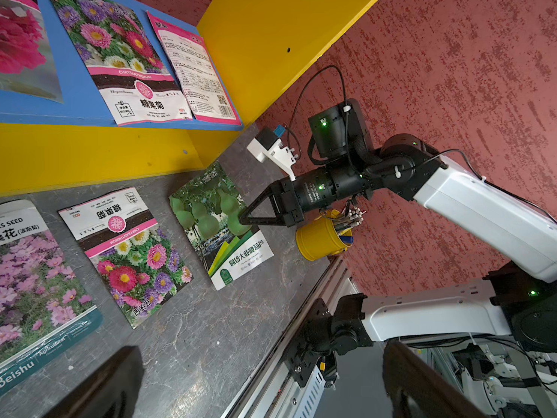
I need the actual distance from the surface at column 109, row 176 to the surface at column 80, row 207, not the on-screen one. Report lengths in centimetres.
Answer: That's roughly 6.2 centimetres.
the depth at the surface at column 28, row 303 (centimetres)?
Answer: Depth: 25.0 centimetres.
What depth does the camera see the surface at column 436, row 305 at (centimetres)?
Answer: Maybe 39.1 centimetres.
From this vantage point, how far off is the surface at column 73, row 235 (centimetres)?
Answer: About 30.8 centimetres from the camera.
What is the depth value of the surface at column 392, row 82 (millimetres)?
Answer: Looks like 643 millimetres.
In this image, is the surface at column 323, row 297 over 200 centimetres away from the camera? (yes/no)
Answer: No.
